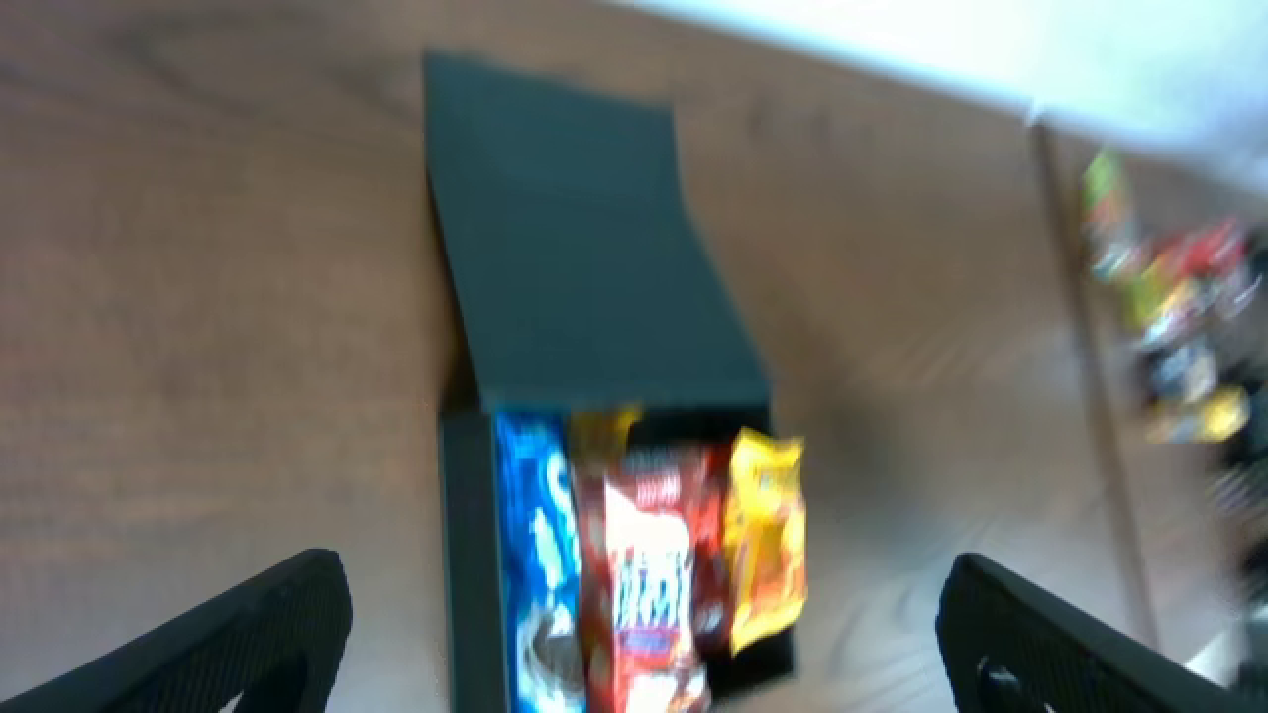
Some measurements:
[request] Which one is deeper in the image, the blue packet seen at x=535, y=494 or the yellow snack packet seen at x=763, y=531?
[reply] The yellow snack packet.
[request] Give an estimate of the overall length of the yellow snack packet seen at x=763, y=531. Use millimeters.
[reply] 118 millimeters.
[request] Please compute the straight-line distance between the blue packet seen at x=535, y=494 and the yellow snack packet seen at x=763, y=531. Use millimeters.
[reply] 139 millimeters.
